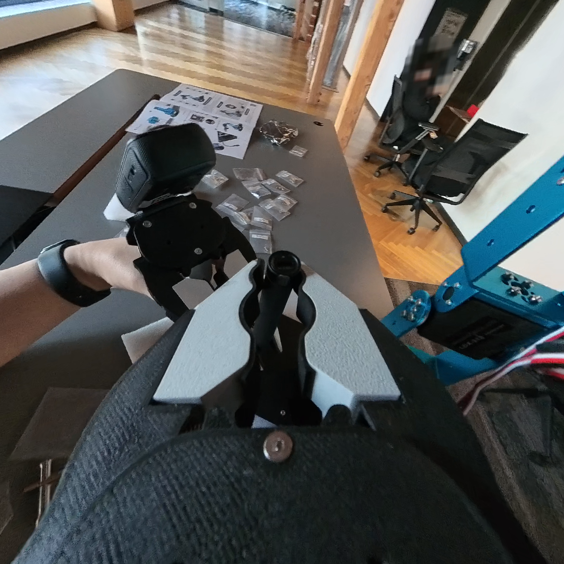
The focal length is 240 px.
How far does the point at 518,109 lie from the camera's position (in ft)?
6.963

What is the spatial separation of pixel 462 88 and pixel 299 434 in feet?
20.801

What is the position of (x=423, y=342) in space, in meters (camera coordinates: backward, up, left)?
(-1.680, -0.428, -1.002)

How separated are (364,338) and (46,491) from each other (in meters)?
0.300

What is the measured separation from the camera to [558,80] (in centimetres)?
185.9

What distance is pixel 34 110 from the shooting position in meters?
2.221

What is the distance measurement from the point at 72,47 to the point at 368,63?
4168 millimetres

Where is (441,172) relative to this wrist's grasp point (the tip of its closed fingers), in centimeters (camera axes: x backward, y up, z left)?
(-194.8, 95.6, -141.9)

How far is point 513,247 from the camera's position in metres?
0.092

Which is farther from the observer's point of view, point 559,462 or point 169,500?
point 559,462

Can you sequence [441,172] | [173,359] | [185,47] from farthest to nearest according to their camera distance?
1. [185,47]
2. [441,172]
3. [173,359]

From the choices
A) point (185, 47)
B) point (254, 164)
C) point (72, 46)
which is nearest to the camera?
point (254, 164)

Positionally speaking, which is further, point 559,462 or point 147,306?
point 559,462

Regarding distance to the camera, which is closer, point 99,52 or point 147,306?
point 147,306

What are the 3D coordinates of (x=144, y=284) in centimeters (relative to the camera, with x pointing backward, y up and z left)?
(-20.5, -0.2, 11.9)

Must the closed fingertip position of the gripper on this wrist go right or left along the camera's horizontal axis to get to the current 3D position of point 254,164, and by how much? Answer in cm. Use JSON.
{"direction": "left", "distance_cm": 6.8}

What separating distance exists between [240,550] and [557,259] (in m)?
2.675

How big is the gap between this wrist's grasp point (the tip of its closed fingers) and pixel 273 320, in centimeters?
4.0

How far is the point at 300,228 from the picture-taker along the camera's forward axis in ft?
1.605

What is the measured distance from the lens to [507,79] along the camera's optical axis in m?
2.255

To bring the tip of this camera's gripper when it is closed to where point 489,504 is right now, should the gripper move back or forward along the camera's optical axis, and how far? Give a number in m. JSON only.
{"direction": "back", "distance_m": 0.108}

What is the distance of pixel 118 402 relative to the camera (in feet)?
0.205

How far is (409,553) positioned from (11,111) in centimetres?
360.1

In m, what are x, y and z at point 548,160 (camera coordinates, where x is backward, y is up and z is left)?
(-1.872, 0.961, -2.109)

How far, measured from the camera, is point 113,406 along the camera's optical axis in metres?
0.062

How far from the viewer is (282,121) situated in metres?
0.805

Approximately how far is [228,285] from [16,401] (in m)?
0.294
